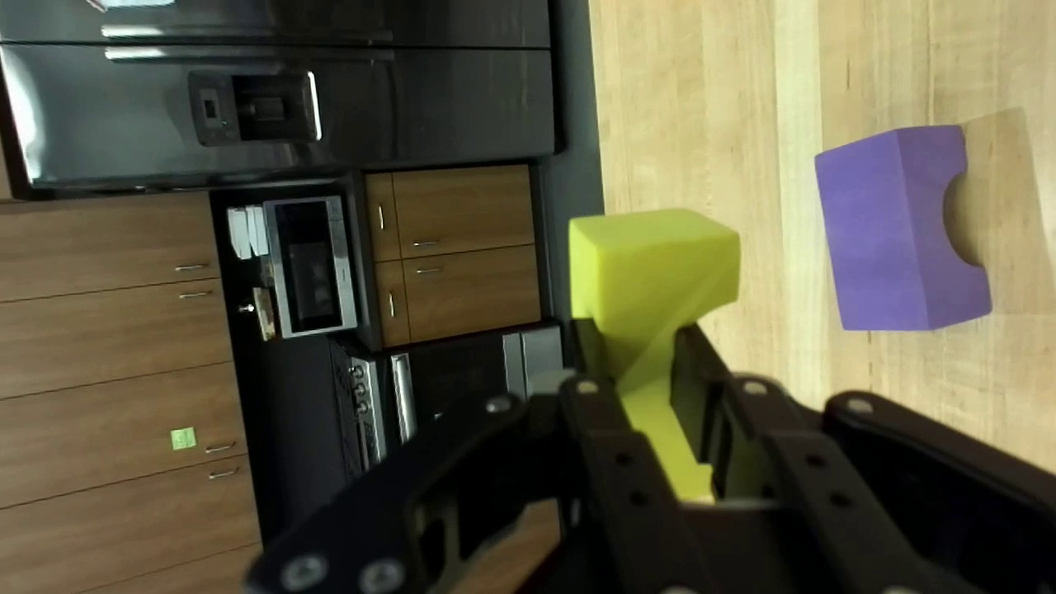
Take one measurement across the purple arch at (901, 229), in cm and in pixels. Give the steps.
True size ≈ 7.6 cm
Edge pixels: (886, 132), (918, 330)
Size in the image = √((918 - 886)² + (330 - 132)²) = 201 px
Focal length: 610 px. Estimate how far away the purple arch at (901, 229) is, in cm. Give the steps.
Distance = focal length × true size / size in the image = 610 × 7.6 / 201 = 23.1 cm
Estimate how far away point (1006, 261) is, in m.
0.234
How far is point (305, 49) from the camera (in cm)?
208.6
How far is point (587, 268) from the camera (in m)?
0.159
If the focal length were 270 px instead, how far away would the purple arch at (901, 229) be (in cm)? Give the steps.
Distance = focal length × true size / size in the image = 270 × 7.6 / 201 = 10.2 cm
